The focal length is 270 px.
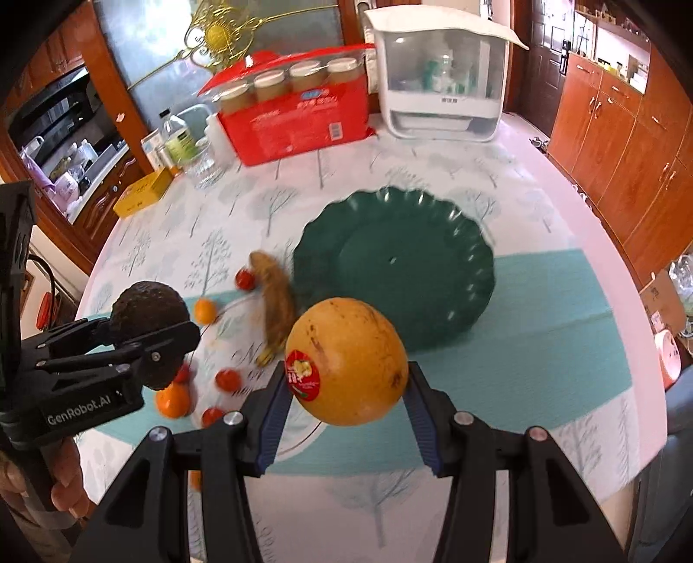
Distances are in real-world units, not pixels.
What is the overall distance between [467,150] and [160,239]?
653 millimetres

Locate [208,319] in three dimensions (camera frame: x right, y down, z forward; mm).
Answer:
(-176, 28, 301)

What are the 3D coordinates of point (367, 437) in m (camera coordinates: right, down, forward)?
(0.019, 0.135, 0.230)

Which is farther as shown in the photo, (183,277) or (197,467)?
(183,277)

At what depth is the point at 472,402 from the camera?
9.08 inches

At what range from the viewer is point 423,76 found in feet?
1.150

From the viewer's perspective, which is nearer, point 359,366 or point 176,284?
point 359,366

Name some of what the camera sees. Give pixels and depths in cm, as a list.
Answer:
- empty green plate [394,277]: 30.5 cm
- banana [275,303]: 28.1 cm
- yellow stickered fruit [346,361]: 8.9 cm

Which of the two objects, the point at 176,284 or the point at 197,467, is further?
the point at 176,284

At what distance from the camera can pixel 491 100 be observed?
1.155ft

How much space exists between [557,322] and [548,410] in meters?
0.111

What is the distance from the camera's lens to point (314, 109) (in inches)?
15.76

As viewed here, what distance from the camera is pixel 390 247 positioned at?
1.070 feet

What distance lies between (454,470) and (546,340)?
27.5cm

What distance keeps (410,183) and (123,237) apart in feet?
2.218

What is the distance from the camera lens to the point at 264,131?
0.421 metres

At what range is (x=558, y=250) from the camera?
11.78 inches

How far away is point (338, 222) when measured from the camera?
34.8 cm
